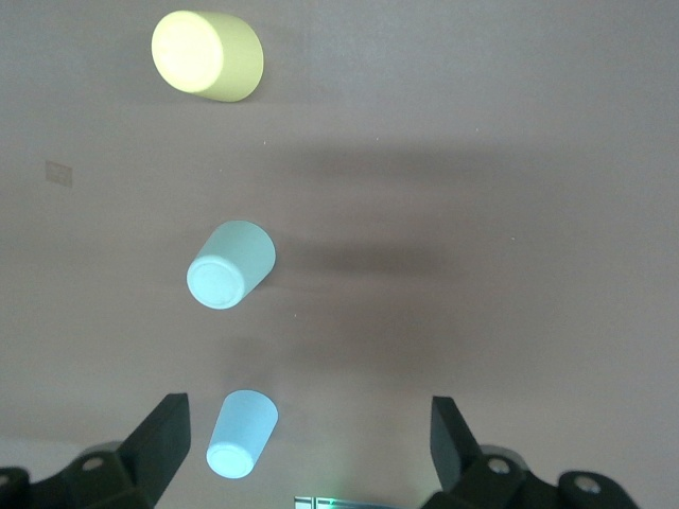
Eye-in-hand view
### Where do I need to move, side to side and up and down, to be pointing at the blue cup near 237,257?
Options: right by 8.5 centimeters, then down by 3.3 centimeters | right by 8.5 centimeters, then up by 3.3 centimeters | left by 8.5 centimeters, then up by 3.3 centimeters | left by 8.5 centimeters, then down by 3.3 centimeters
left by 8.5 centimeters, then up by 3.3 centimeters

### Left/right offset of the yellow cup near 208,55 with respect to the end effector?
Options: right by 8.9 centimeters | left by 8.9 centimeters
left by 8.9 centimeters

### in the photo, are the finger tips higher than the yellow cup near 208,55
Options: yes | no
no

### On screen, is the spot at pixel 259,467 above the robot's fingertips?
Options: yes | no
no

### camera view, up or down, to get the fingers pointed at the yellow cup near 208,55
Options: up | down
up

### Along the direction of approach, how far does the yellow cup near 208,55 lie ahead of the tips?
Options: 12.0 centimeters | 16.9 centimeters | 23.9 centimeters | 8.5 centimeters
16.9 centimeters

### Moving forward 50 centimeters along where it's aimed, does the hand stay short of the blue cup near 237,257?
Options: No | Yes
No

